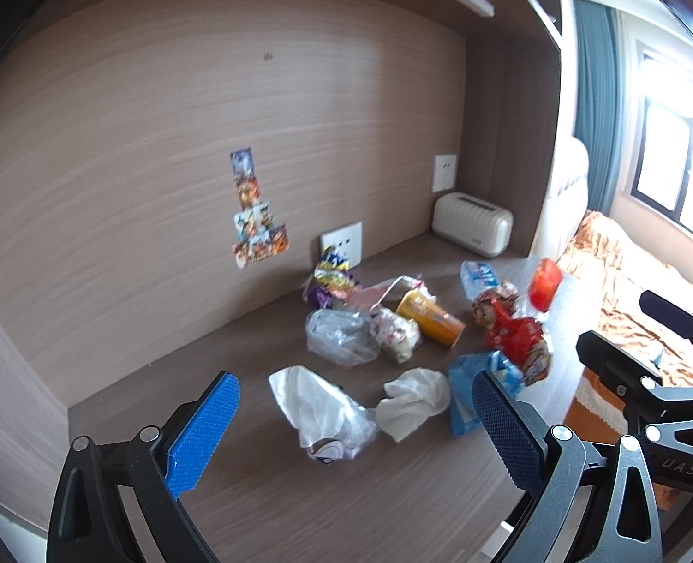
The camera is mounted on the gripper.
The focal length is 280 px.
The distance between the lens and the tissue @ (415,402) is 26.2 centimeters.
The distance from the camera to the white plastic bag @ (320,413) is 22.7 centimeters.
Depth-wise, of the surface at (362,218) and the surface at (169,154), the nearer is the surface at (169,154).
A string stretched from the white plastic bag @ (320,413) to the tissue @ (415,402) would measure 9.8 centimeters.
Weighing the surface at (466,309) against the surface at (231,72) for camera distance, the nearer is the surface at (231,72).
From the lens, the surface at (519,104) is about 42.4 centimeters away.
